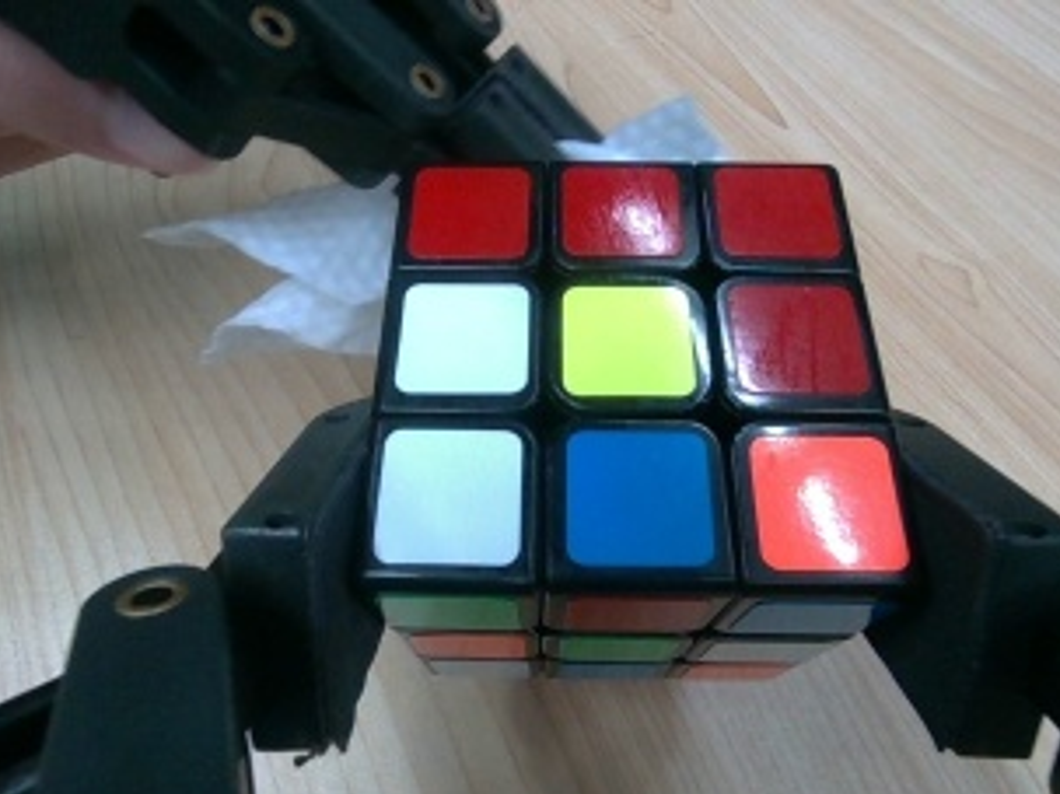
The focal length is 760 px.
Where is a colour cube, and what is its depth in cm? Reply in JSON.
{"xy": [638, 515], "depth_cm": 6.8}
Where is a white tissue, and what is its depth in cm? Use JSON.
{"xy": [320, 236], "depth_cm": 12.5}
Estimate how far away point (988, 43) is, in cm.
28.0
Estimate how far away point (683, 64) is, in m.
0.263
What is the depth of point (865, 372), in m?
0.075
